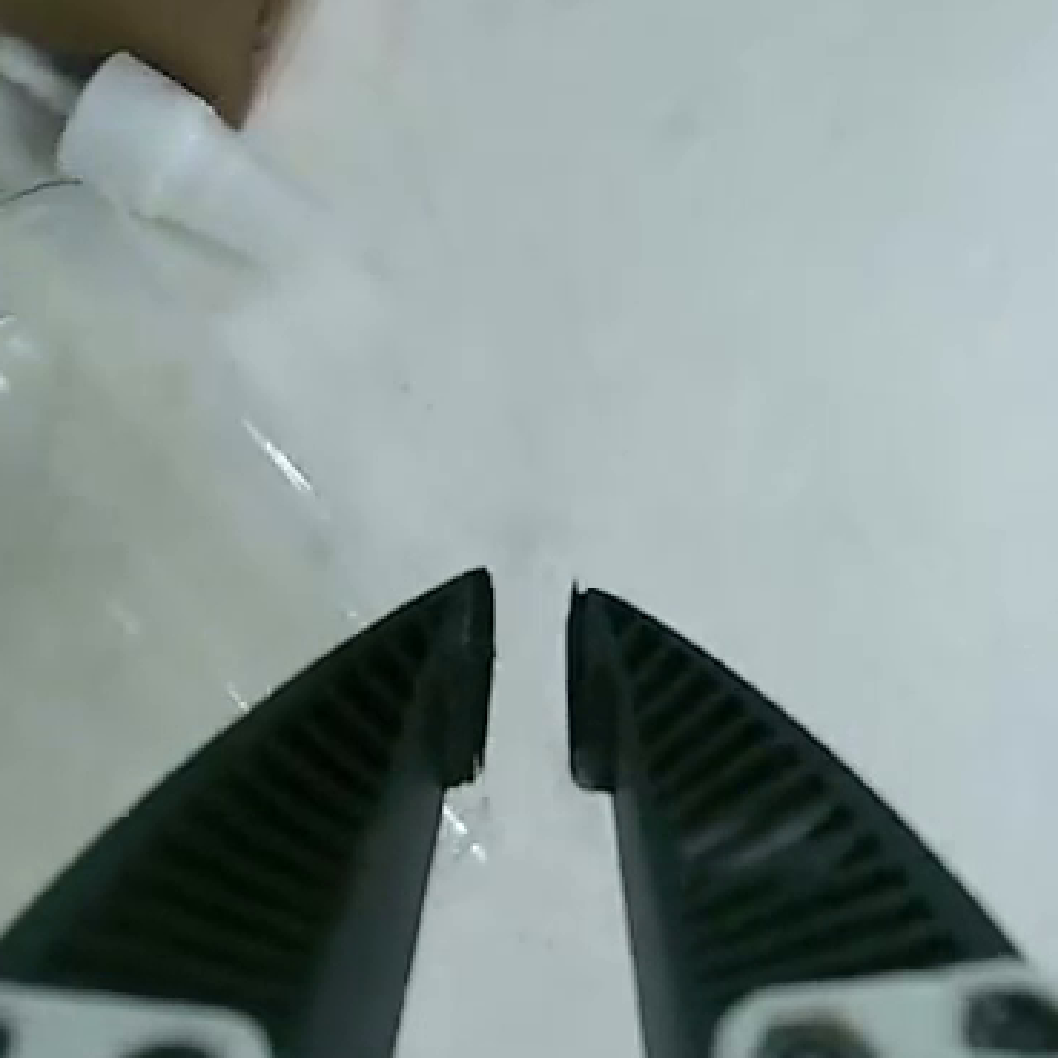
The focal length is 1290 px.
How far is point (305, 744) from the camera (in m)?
0.11
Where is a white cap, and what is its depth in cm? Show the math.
Location: (161, 144)
Edge pixels: (104, 193), (174, 85)
Span in the image = √((174 − 104)² + (193 − 85)²) = 129 px
Physical span ≈ 2.2 cm
Depth = focal length × physical span ÷ span in the image = 1290 × 2.2 ÷ 129 = 22.0 cm
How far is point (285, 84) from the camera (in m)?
0.25
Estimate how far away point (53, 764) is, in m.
0.19
